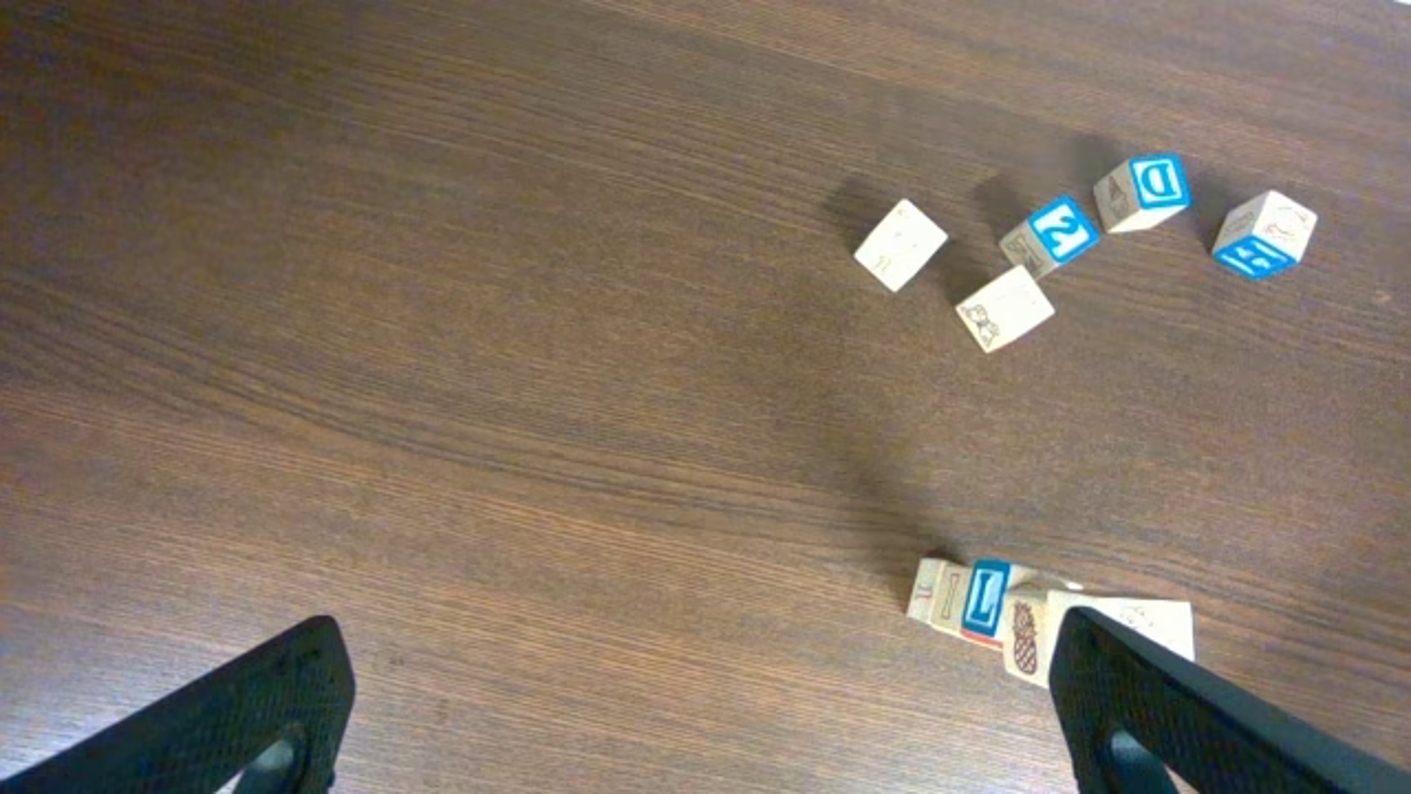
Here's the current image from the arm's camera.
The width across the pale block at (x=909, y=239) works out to 4.0cm.
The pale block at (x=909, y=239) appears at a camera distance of 36.5cm.
